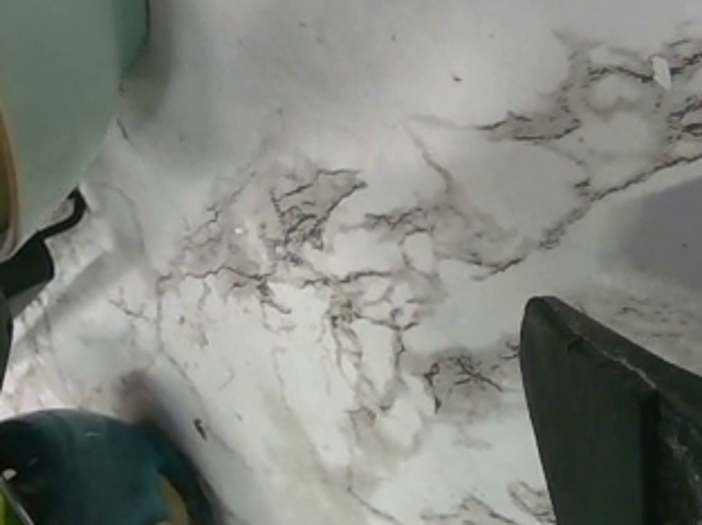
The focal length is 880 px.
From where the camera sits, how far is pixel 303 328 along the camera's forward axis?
9.73 inches

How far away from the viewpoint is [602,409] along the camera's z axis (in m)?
0.113

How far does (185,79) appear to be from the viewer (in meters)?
0.236

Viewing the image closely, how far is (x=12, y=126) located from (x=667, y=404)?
0.146 metres

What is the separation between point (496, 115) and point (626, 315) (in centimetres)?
4.3

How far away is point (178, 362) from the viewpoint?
0.326 m

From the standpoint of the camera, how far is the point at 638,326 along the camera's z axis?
160mm

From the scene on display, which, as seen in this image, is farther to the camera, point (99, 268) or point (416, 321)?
point (99, 268)

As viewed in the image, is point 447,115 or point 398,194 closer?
point 447,115

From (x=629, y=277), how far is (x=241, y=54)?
108mm

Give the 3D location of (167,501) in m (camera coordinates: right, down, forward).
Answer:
(-0.071, 0.091, 0.339)

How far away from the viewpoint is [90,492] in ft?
1.047

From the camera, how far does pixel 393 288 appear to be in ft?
0.683

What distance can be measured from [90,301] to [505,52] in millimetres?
261

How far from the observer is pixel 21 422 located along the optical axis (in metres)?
0.344

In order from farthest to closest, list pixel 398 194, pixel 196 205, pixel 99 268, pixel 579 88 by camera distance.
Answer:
pixel 99 268 > pixel 196 205 > pixel 398 194 > pixel 579 88

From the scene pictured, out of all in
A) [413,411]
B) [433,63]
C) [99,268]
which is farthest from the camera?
[99,268]

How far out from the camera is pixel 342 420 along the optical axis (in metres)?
0.253

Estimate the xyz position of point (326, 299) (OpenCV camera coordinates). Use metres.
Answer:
(-0.007, 0.009, 0.232)

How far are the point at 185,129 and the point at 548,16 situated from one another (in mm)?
130

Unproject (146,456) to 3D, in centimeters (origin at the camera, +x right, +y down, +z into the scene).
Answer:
(-8.1, 7.6, 34.7)

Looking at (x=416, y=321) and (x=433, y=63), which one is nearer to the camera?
(x=433, y=63)

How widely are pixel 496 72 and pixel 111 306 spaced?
236mm
